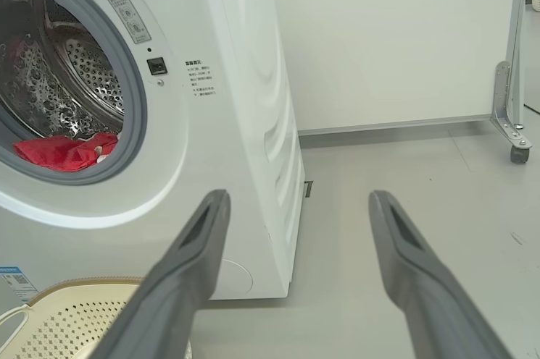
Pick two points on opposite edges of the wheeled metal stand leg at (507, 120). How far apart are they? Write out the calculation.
Physical size ≈ 24.6 cm
Edge pixels: (495, 72), (519, 163)
Apparent size = √((519 − 495)² + (163 − 72)²) = 94 px
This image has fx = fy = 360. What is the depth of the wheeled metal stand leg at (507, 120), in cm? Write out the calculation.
Depth = focal length × physical size / apparent size = 360 × 24.6 / 94 = 94.2 cm
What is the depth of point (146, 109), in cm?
46.7
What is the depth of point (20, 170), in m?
0.538
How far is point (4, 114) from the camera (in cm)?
55.6
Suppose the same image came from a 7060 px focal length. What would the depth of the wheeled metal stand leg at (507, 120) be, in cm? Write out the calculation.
Depth = focal length × physical size / apparent size = 7060 × 24.6 / 94 = 1847.6 cm
